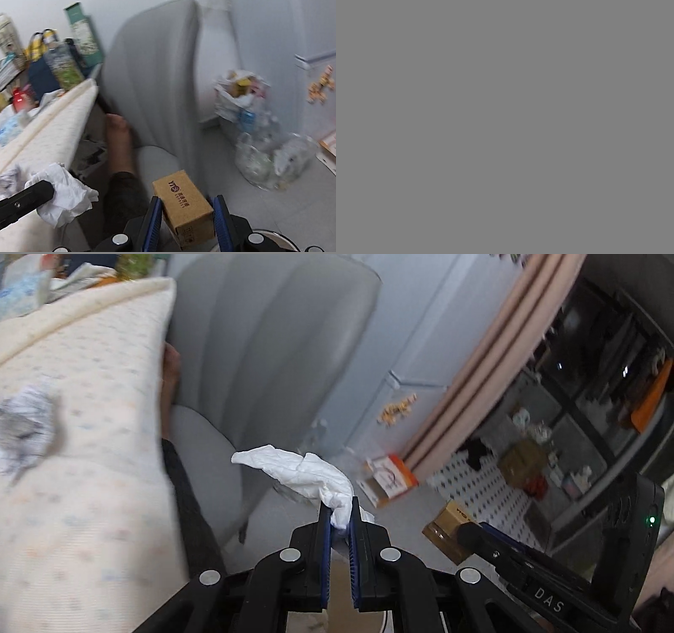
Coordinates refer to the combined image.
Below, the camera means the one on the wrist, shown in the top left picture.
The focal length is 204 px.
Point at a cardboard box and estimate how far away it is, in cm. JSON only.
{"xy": [185, 208], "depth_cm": 11.9}
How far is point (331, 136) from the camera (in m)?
0.896
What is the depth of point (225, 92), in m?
0.988
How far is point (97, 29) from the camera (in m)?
0.845
